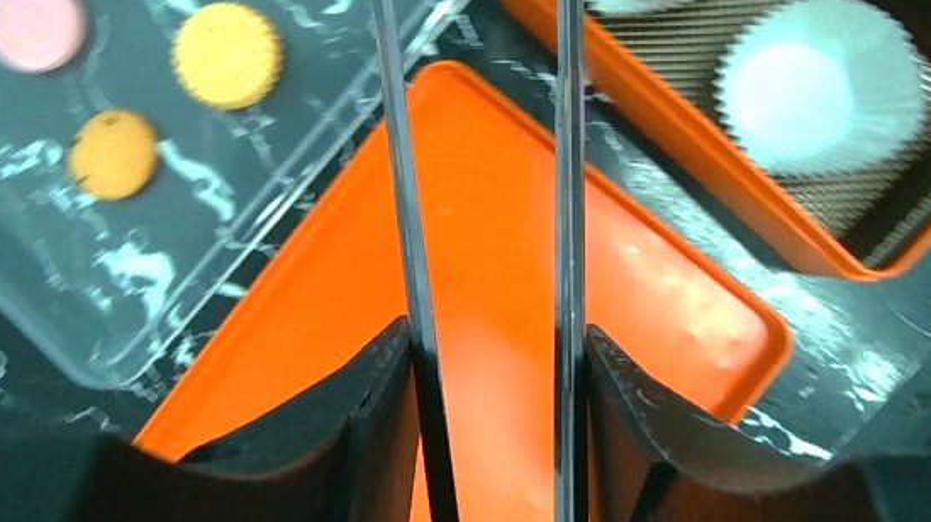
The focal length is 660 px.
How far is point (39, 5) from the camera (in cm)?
31.0
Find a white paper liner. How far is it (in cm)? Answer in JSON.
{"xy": [821, 80], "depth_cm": 27.7}
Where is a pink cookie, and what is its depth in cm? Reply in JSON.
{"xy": [33, 21], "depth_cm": 31.1}
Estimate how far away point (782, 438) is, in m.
0.293
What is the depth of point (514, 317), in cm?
29.8
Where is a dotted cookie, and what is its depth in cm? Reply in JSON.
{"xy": [112, 153], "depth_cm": 30.6}
